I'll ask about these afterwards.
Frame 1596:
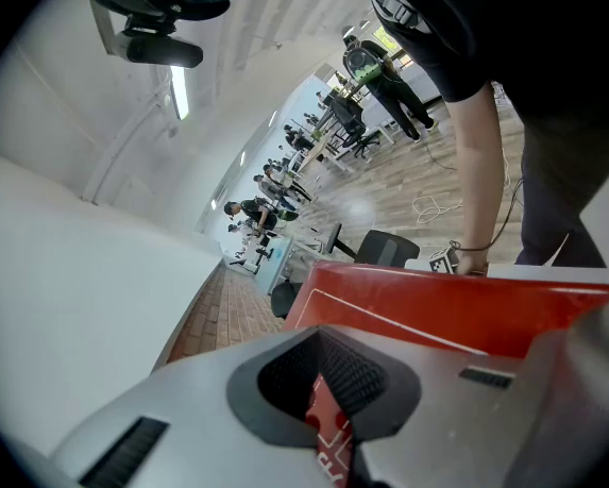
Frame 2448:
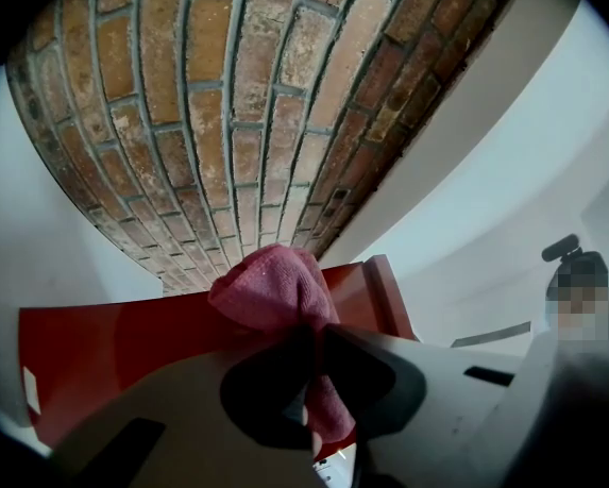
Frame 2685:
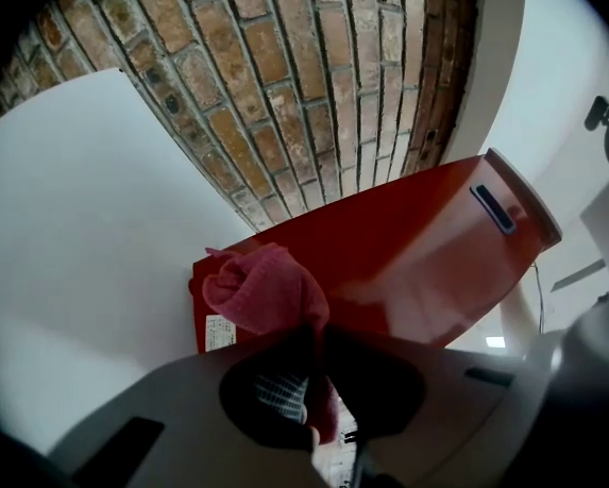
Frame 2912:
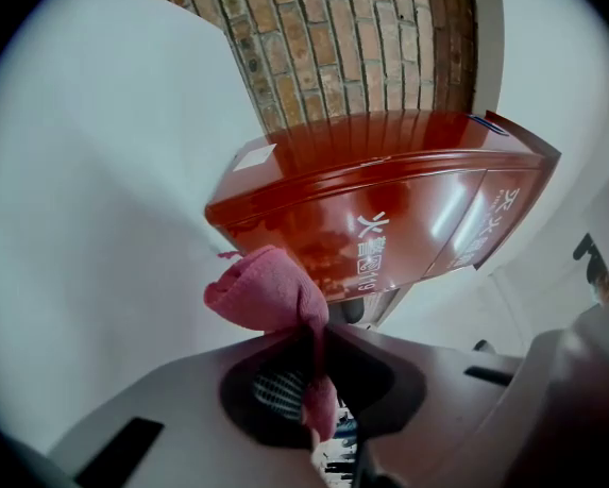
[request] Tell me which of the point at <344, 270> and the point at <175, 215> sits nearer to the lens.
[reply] point at <175, 215>
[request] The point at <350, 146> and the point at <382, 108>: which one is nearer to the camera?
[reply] point at <350, 146>
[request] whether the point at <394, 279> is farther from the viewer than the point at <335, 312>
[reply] Nope.
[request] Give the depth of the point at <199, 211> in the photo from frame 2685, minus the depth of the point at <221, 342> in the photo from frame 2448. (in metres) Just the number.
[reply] 0.16
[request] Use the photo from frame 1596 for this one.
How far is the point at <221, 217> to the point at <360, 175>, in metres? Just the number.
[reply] 3.22
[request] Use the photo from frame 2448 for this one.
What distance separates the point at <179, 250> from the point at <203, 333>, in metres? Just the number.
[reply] 0.44
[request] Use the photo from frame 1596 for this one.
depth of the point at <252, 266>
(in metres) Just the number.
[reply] 3.01
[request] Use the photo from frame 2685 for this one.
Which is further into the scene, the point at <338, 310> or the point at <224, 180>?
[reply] point at <224, 180>
